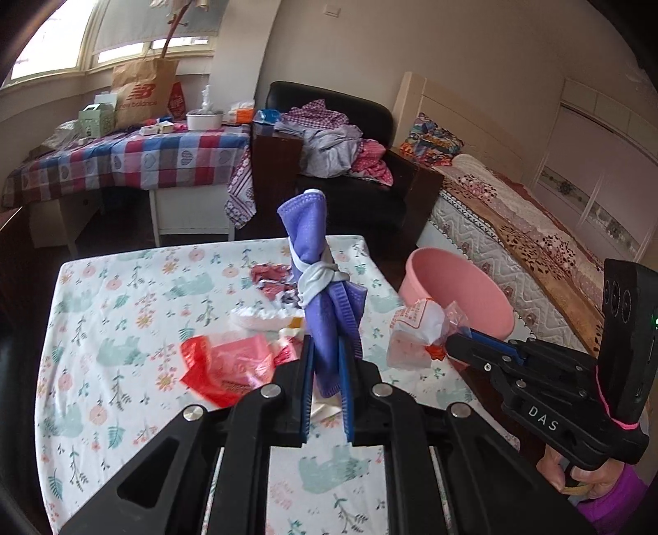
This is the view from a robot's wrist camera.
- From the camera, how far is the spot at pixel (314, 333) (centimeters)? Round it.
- I'd say 11 centimeters.
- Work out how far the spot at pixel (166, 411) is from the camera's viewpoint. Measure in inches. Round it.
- Approximately 7 inches.
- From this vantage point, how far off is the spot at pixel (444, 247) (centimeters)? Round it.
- Estimated at 119 centimeters.
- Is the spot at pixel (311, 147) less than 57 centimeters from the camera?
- No.
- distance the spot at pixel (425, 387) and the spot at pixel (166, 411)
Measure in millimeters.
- My estimate is 278 millimeters.
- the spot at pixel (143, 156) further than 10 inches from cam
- Yes.
